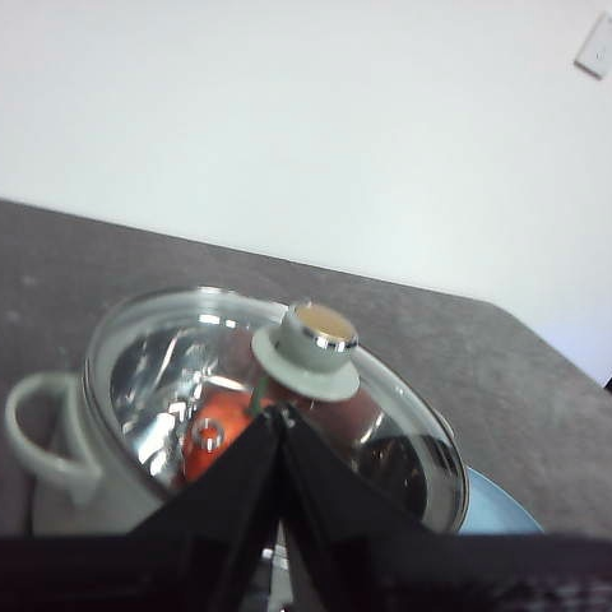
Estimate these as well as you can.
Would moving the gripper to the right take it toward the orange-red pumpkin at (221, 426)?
No.
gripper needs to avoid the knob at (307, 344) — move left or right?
Left.
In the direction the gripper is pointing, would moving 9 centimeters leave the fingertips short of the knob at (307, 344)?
Yes.
